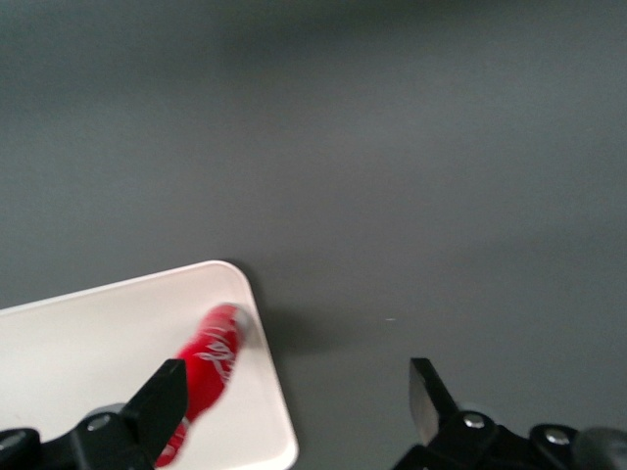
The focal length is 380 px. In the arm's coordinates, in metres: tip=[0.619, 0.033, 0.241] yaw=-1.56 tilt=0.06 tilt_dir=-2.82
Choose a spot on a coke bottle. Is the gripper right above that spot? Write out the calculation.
Coke bottle: pixel (207, 363)
Spot straight below the gripper: (305, 244)
Gap right in the picture: about -0.076 m
Gap up in the picture: about -0.068 m
Picture right, in the arm's axes = (cos(yaw), sin(yaw)) = (cos(-1.56), sin(-1.56)) = (0.011, -1.000)
Picture up, in the arm's axes = (-sin(yaw), cos(yaw)) = (1.000, 0.011)
Move = gap right * picture right + gap up * picture up = -0.076 * (0.011, -1.000) + (-0.068) * (1.000, 0.011) = (-0.069, 0.075) m
New position = tip + move = (0.619, 0.033) + (-0.069, 0.075) = (0.550, 0.108) m
Distance to move = sqrt((-0.069)^2 + 0.075^2) = 0.102 m
Lined up (within 0.02 m)? 0.102 >= 0.02, so no
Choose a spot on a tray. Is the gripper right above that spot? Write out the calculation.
Tray: pixel (89, 343)
Spot straight below the gripper: (305, 244)
Gap right in the picture: about -0.240 m
Gap up in the picture: about -0.104 m
Picture right, in the arm's axes = (cos(yaw), sin(yaw)) = (cos(-1.56), sin(-1.56)) = (0.011, -1.000)
Picture up, in the arm's axes = (-sin(yaw), cos(yaw)) = (1.000, 0.011)
Move = gap right * picture right + gap up * picture up = -0.240 * (0.011, -1.000) + (-0.104) * (1.000, 0.011) = (-0.107, 0.239) m
New position = tip + move = (0.619, 0.033) + (-0.107, 0.239) = (0.512, 0.272) m
Distance to move = sqrt((-0.107)^2 + 0.239^2) = 0.262 m
Lined up (within 0.02 m)? 0.262 >= 0.02, so no
